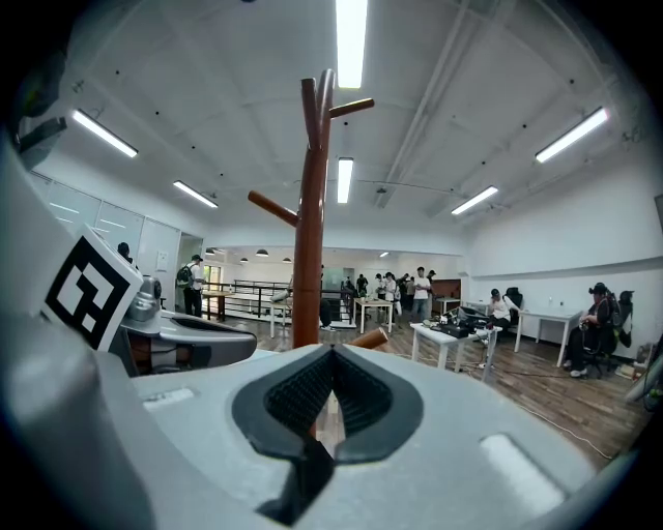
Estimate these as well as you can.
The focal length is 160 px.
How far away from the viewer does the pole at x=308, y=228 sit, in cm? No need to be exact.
18
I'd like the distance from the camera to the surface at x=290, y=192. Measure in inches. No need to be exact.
155
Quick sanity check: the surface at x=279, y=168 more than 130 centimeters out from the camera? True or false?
True
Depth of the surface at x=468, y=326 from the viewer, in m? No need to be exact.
1.19
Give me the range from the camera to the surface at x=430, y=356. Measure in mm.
2197
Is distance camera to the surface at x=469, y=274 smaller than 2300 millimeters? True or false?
False
